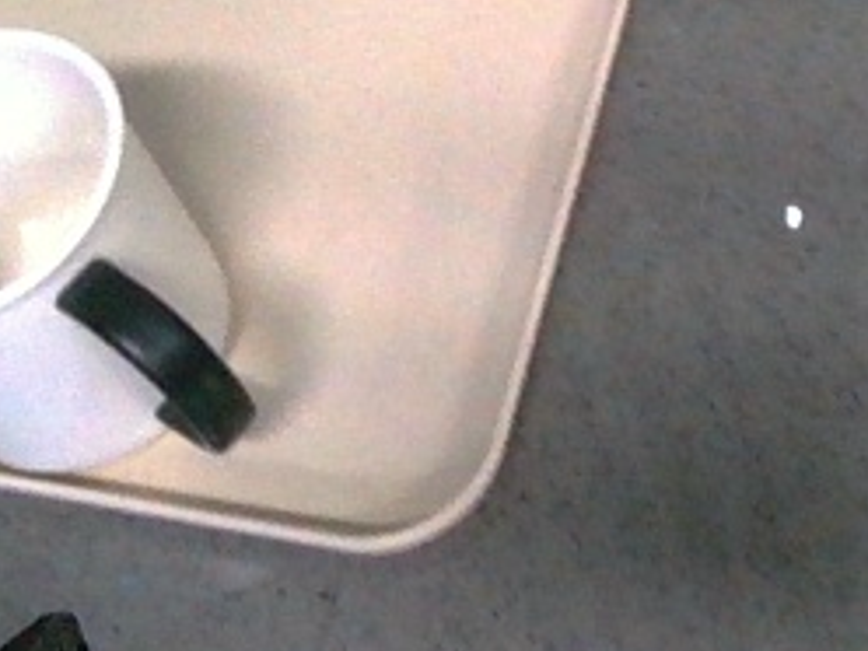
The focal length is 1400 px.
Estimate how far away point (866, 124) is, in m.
0.408
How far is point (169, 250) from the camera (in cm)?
36.0
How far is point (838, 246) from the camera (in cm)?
38.6
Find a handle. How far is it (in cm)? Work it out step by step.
Location: (208, 404)
Edges: (77, 275), (236, 434)
Size in pixels = √((236 - 77)² + (434 - 275)²) = 225 px
Real size ≈ 5.5 cm
Distance from the camera = focal length · real size / size in pixels = 1400 · 5.5 / 225 = 34.2 cm
